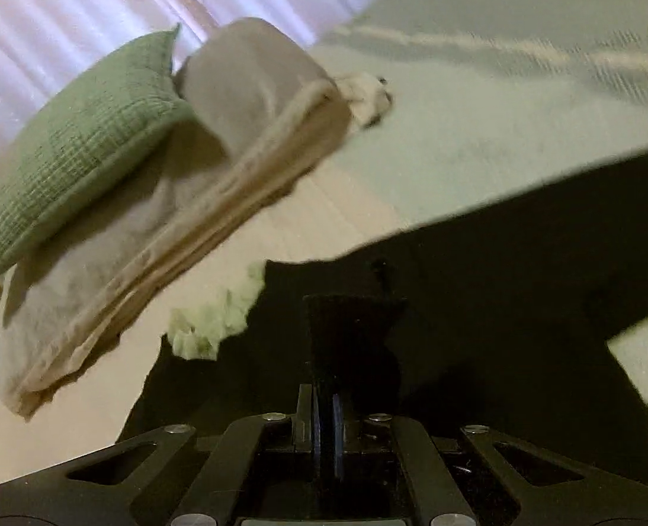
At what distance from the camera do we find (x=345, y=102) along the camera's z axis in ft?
1.236

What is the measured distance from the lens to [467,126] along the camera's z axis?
30.4 cm

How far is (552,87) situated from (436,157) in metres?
0.110

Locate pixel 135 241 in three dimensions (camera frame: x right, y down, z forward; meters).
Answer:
(-0.187, -0.024, 0.402)

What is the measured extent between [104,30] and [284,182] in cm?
112.2

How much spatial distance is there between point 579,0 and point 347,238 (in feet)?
1.222

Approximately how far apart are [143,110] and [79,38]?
1.050 metres

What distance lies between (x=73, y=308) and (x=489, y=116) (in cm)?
44.3

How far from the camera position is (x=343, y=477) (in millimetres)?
86

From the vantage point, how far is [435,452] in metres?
0.077

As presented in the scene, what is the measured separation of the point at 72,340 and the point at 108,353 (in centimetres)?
5.5

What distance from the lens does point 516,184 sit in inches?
9.26

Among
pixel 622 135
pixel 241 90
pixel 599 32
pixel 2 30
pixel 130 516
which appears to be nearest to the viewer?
pixel 130 516

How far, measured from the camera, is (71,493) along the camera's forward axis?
0.184 ft

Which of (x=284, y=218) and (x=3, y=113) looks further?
(x=3, y=113)

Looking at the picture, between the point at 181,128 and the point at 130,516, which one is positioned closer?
the point at 130,516

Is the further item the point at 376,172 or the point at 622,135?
the point at 376,172

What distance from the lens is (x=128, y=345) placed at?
1.265ft

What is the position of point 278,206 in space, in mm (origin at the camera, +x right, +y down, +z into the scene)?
(-41, -51, 389)

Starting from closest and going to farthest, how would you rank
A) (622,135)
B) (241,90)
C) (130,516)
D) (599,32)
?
1. (130,516)
2. (622,135)
3. (599,32)
4. (241,90)

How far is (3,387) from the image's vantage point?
1.401 ft

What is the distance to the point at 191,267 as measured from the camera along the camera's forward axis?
1.345 feet

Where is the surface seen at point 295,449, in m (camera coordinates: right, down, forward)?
(-0.006, 0.039, 0.086)
